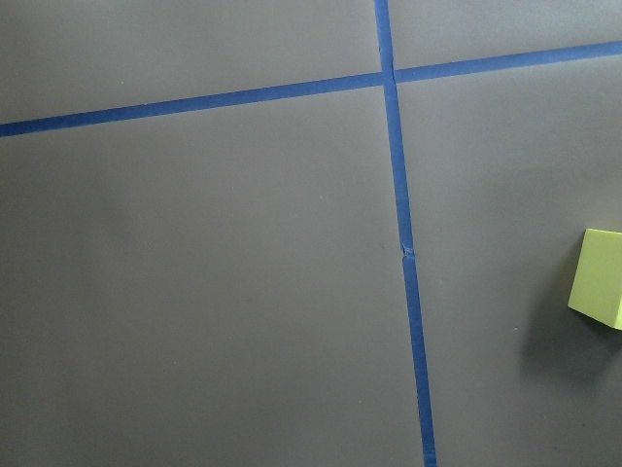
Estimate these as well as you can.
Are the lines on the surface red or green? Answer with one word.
Blue
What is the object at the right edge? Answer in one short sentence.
It is a yellow-green block, partly cut off by the frame.
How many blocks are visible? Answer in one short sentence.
There is one block visible.
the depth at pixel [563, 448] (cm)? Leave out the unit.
36.0
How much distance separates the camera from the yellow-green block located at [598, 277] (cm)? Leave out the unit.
32.2
